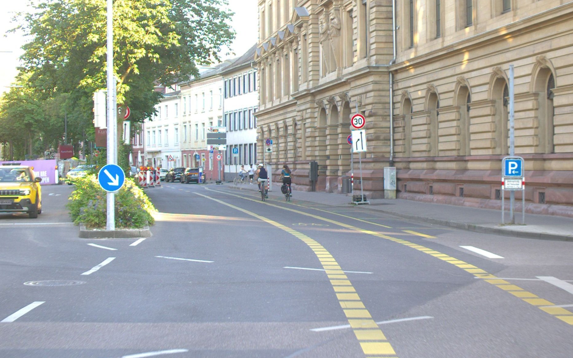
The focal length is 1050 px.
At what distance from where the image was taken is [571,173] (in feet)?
96.4

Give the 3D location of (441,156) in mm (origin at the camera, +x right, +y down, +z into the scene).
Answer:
(6127, -871, 41620)

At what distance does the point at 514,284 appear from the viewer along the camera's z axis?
45.1ft

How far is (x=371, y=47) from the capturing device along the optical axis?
160 ft

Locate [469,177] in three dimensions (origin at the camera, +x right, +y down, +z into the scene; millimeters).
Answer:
(6460, -56, 37204)

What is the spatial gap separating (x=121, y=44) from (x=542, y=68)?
1468 cm

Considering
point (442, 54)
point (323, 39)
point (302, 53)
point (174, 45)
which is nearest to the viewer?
point (174, 45)

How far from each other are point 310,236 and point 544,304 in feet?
38.4

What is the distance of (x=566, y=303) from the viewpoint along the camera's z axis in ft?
39.3

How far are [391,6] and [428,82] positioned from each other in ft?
17.9

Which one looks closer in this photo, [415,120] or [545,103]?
[545,103]

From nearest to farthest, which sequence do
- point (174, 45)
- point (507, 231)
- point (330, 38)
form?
point (507, 231) < point (174, 45) < point (330, 38)

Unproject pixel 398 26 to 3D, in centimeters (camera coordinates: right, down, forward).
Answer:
(489, -666, 4611)

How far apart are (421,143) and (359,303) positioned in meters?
33.6

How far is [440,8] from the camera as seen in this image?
41.4 metres

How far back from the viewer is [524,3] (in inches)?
1300

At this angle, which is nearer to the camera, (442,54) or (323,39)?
(442,54)

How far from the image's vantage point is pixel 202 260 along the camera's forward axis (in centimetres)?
1694

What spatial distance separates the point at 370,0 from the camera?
48.7m

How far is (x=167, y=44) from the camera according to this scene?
3251 centimetres

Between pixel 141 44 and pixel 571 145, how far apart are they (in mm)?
14490

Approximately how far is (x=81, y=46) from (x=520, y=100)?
14260mm

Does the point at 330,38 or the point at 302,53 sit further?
the point at 302,53
